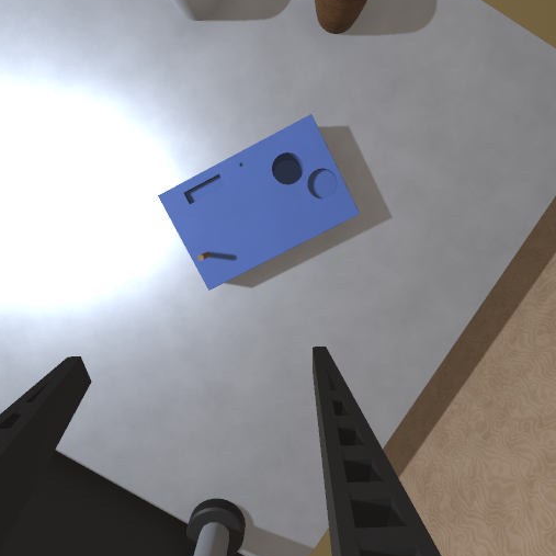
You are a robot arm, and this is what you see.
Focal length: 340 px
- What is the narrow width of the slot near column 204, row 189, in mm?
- ~17 mm
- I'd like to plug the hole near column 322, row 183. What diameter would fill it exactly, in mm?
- ~38 mm
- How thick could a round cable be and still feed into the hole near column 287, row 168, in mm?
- ~40 mm
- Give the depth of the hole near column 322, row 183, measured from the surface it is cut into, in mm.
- ~10 mm
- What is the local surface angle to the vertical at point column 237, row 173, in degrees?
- ~90 deg
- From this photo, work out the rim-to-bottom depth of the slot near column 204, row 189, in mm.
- ~8 mm
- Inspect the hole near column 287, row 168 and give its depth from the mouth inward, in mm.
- ~52 mm
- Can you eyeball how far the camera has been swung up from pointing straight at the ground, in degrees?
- ~10 deg
